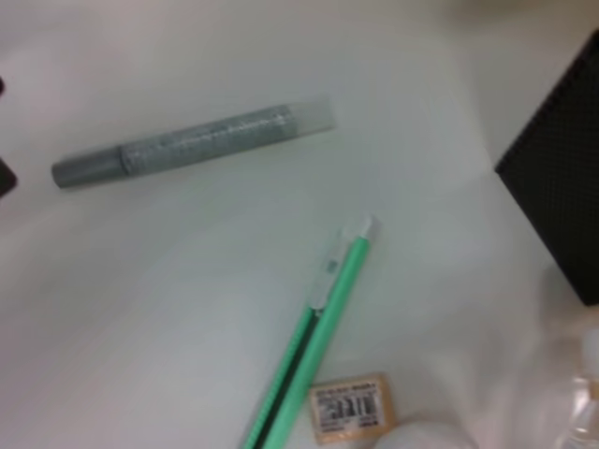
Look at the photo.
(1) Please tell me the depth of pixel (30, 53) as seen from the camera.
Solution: 285 millimeters
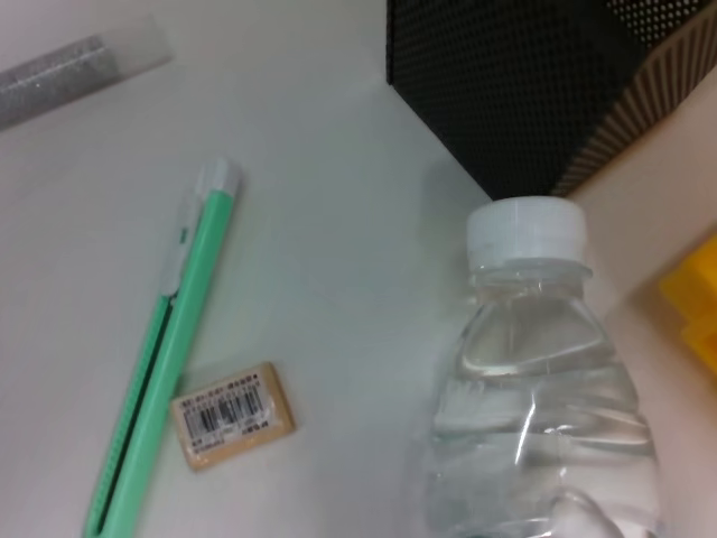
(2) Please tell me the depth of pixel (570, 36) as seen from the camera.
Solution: 132 millimeters
